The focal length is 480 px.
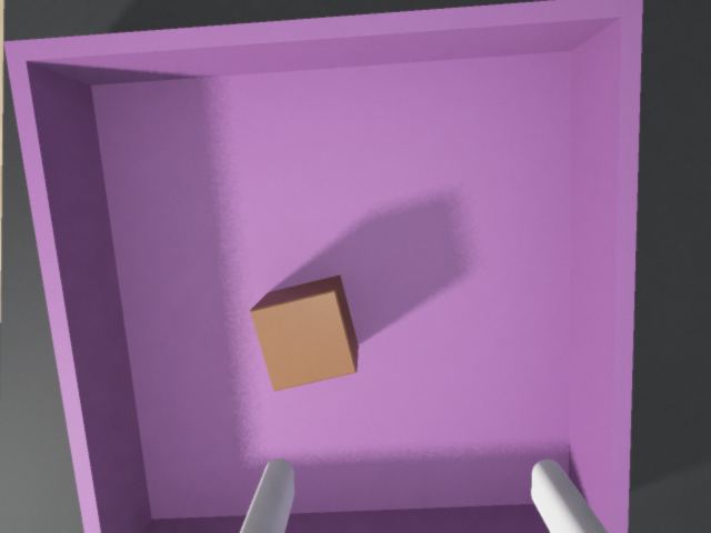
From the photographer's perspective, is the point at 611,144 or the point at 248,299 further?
the point at 248,299

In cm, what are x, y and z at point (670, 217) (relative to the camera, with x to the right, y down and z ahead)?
(16.1, -2.5, 24.6)

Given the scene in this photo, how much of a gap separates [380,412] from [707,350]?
0.177 metres

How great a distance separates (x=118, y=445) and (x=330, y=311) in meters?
0.135

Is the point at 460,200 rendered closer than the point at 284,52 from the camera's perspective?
No

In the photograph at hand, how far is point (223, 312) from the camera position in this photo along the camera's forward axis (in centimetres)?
25.7

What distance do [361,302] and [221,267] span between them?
0.076m

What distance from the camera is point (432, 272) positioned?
25.1cm

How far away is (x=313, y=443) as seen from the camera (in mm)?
267

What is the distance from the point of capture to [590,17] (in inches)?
7.35

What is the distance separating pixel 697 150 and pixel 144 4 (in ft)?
0.929

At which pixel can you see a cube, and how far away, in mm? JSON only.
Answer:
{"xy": [306, 333], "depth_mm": 216}

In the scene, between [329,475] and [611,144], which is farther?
[329,475]

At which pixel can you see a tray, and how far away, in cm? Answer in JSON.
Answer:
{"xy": [372, 188], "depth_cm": 24.5}

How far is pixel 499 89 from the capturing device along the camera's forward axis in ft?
0.774

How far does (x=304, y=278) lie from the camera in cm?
25.3

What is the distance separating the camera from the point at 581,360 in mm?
241

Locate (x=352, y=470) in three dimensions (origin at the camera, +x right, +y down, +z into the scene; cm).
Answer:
(-0.2, 11.4, 26.9)

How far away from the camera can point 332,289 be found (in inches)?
8.51
